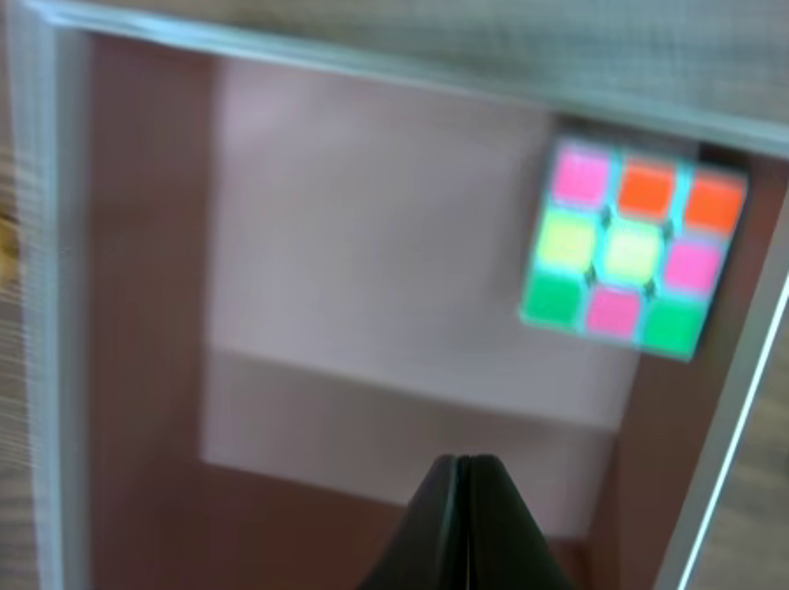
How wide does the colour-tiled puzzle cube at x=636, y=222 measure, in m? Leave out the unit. 0.055
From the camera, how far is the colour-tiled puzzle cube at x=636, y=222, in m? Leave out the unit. 0.165
